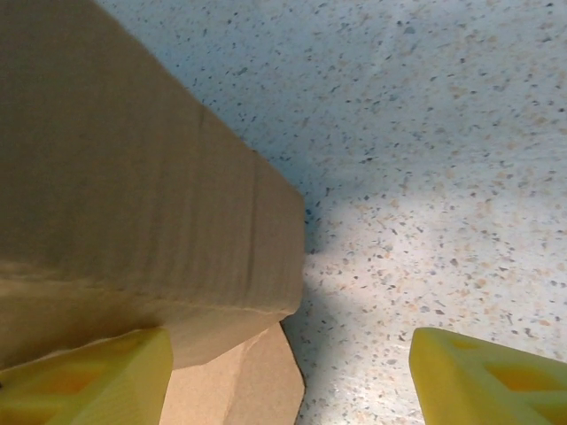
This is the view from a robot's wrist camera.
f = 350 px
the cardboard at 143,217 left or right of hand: left
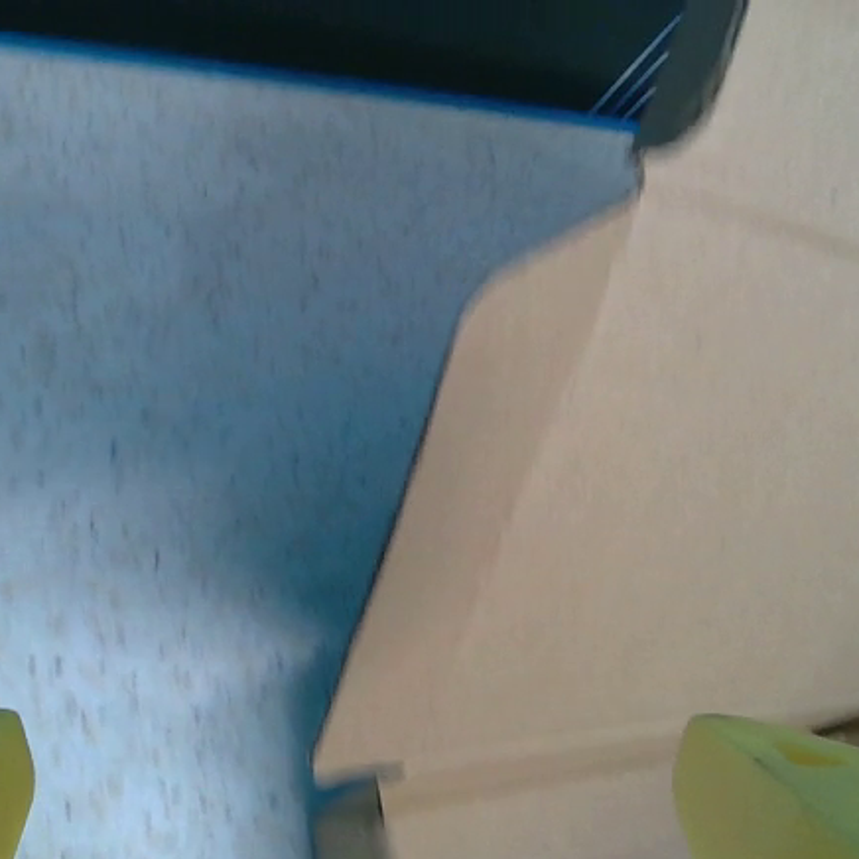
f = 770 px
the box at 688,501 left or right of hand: right
